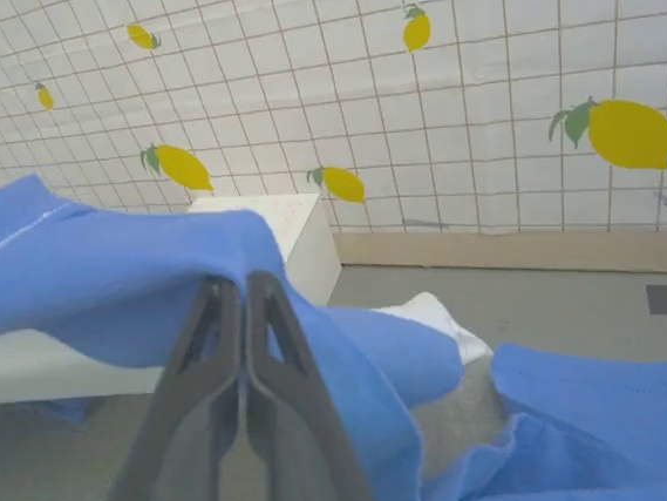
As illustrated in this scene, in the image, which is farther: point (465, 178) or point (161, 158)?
point (161, 158)

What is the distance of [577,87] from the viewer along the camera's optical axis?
0.64 meters

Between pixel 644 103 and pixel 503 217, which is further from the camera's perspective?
pixel 503 217

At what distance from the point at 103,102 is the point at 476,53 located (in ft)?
1.72

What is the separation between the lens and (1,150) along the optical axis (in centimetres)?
96.2

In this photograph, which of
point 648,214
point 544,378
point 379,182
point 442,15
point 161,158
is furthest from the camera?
point 161,158

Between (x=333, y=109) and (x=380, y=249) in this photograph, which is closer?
(x=333, y=109)

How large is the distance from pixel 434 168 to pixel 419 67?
135 mm

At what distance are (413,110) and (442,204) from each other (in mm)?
139

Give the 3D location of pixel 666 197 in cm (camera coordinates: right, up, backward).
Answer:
(35.4, 5.8, -69.4)

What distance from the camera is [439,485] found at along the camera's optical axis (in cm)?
23.9

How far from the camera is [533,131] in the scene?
684 mm

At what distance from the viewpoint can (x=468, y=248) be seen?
81.6cm

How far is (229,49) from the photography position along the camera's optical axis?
0.71 m

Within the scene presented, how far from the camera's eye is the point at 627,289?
29.42 inches

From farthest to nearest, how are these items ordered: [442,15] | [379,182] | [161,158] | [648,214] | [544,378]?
[161,158], [379,182], [648,214], [442,15], [544,378]

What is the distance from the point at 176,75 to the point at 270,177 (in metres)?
0.20

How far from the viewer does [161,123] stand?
0.82m

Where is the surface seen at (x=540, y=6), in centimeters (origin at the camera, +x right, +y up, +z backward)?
(19.8, 23.7, -59.6)

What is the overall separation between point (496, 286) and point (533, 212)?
0.11 m

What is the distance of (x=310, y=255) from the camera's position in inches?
31.35

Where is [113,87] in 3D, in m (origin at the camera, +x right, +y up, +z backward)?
(-0.319, 0.239, -0.800)

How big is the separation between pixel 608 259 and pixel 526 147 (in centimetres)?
18.1
